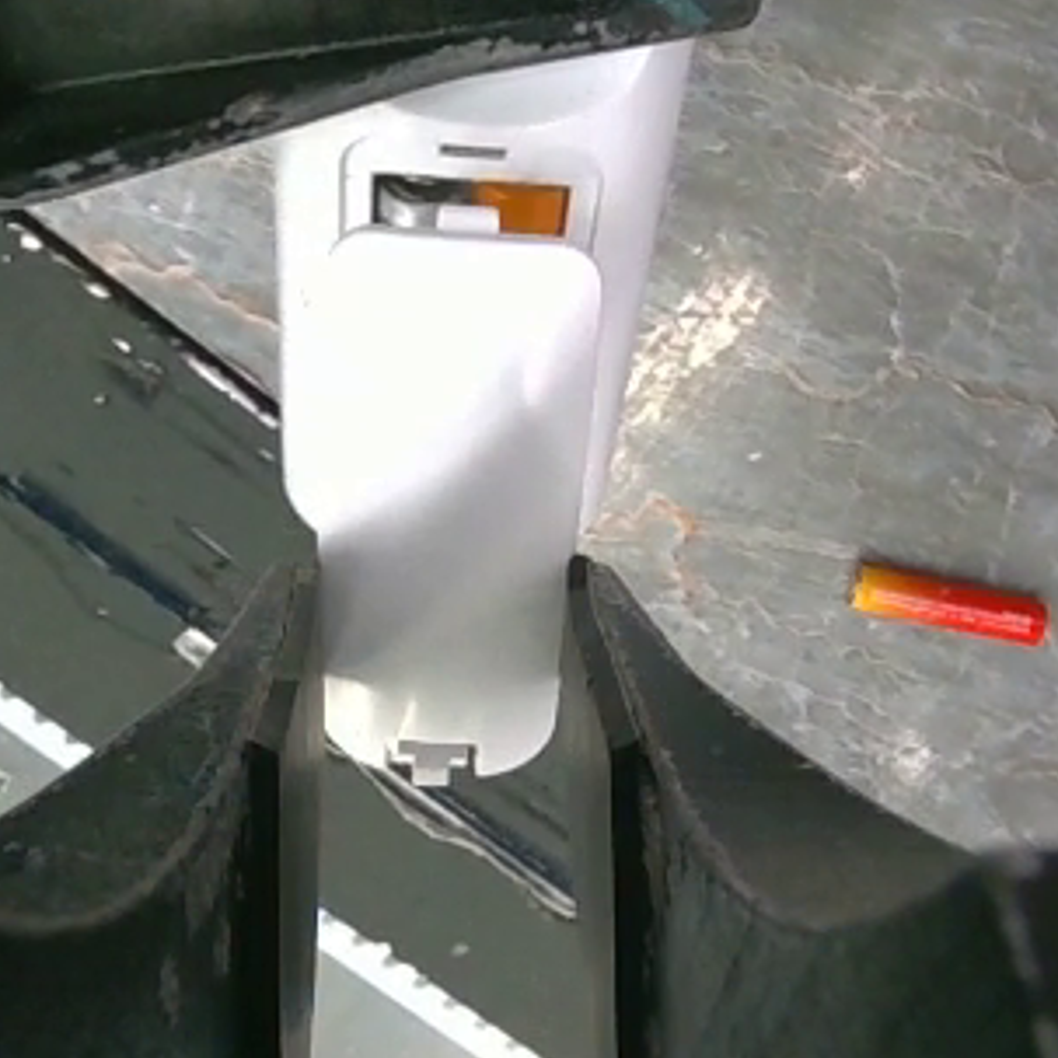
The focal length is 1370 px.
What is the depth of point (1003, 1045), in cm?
3.7
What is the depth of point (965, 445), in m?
0.30
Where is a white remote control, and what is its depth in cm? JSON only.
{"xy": [438, 371], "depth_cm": 13.3}
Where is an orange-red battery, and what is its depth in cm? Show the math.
Location: (951, 602)
Edges: (853, 585), (1045, 624)
Apparent span = √((1045 − 853)² + (624 − 585)²) = 196 px
True span ≈ 4.3 cm
Distance = focal length × true span ÷ apparent span = 1370 × 4.3 ÷ 196 = 30.1 cm
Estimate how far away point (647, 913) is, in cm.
7.8
